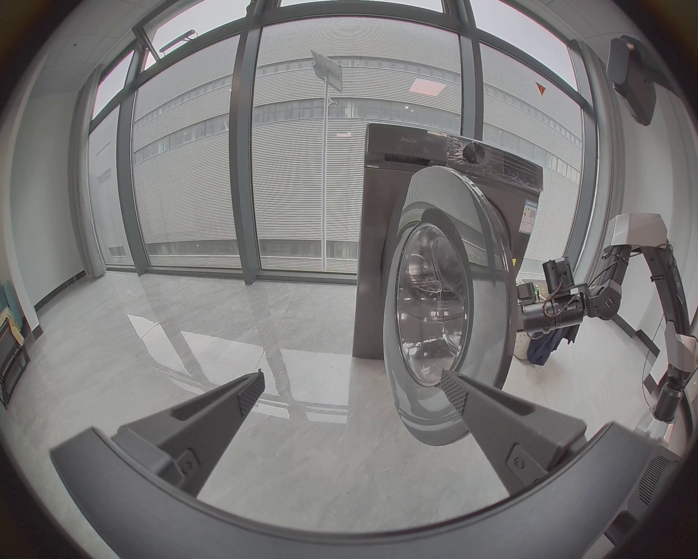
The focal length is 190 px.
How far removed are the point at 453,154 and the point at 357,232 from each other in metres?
0.898

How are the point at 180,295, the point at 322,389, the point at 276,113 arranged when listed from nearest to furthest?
1. the point at 322,389
2. the point at 276,113
3. the point at 180,295

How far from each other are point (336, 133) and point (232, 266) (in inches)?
49.60

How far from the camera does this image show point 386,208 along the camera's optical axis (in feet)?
1.612

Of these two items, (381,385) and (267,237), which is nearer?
(381,385)

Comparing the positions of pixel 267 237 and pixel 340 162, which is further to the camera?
pixel 267 237

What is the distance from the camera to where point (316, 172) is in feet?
3.636

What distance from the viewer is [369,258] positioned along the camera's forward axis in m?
0.559

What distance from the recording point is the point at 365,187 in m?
0.472

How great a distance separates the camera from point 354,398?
60.5 cm

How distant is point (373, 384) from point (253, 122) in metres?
1.650

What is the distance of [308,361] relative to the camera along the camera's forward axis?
0.747 m

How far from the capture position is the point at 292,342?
84.0 centimetres

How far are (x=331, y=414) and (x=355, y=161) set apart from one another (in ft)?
4.270

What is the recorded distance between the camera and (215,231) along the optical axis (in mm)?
1272

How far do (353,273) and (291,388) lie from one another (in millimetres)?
936

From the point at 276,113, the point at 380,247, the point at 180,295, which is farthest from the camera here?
the point at 180,295

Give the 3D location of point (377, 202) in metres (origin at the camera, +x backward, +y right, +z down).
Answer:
(-0.487, 0.077, -0.207)

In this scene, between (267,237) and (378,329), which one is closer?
(378,329)

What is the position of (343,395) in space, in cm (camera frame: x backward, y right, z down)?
(-61.7, -2.0, 41.7)

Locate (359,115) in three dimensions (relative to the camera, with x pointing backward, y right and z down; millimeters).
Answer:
(-934, 66, -999)

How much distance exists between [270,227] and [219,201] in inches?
17.60

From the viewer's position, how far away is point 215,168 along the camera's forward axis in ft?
3.480
